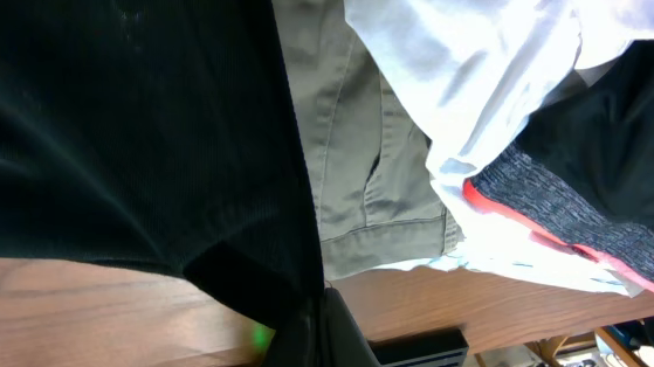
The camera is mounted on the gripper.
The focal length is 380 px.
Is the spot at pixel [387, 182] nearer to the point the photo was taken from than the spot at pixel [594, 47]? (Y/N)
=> N
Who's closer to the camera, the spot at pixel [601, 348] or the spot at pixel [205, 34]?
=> the spot at pixel [205, 34]
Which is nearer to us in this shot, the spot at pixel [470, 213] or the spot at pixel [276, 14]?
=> the spot at pixel [276, 14]
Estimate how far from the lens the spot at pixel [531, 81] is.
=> 18.2 cm
